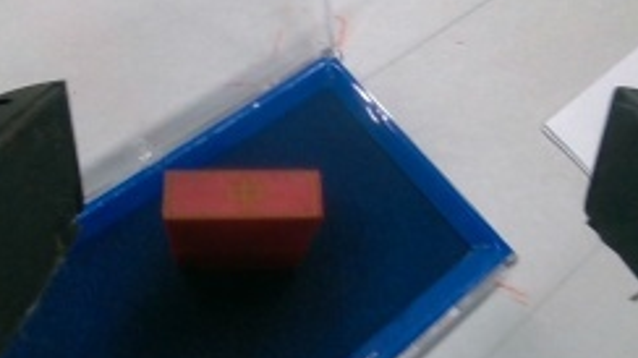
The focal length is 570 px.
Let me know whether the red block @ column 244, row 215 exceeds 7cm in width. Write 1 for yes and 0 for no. 0
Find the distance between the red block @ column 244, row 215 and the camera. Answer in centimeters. 12.4
